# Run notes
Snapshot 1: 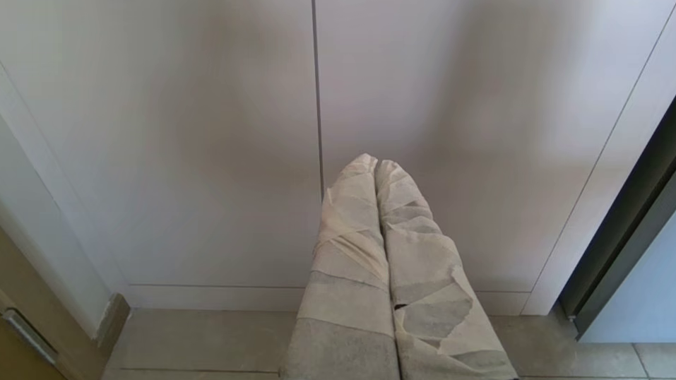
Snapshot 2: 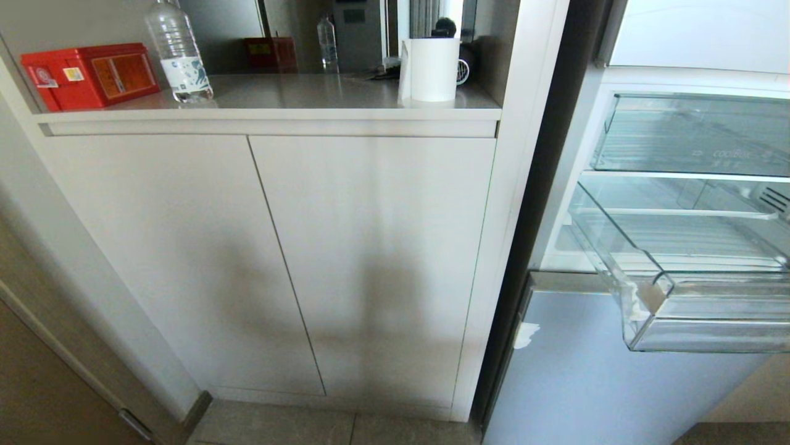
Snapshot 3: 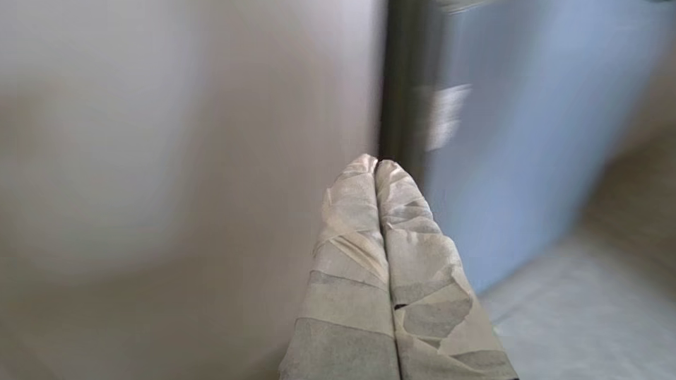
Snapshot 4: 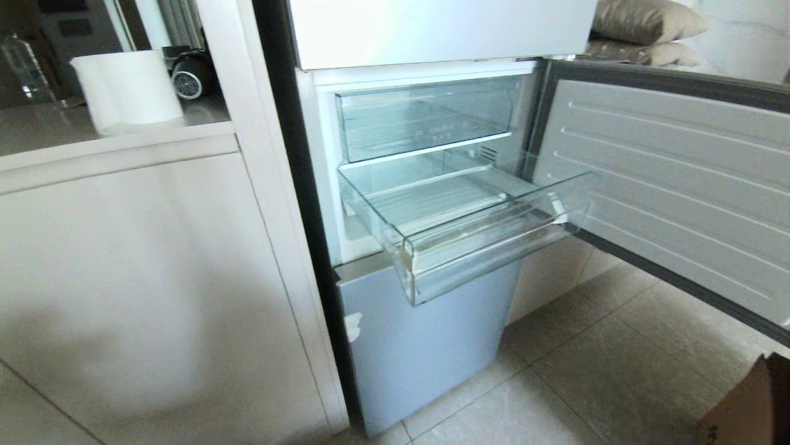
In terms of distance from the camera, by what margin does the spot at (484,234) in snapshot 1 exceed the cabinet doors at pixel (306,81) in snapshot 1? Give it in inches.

Roughly 9.3 in farther from the camera.

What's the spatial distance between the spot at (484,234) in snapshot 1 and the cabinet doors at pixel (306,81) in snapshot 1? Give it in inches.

approx 18.6 in

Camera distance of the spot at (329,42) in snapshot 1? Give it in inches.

25.0 in or so.

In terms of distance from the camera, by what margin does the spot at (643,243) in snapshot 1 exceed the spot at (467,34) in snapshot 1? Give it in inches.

The spot at (643,243) in snapshot 1 sits 7.6 in further back.

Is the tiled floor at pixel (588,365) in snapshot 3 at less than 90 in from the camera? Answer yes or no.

Yes

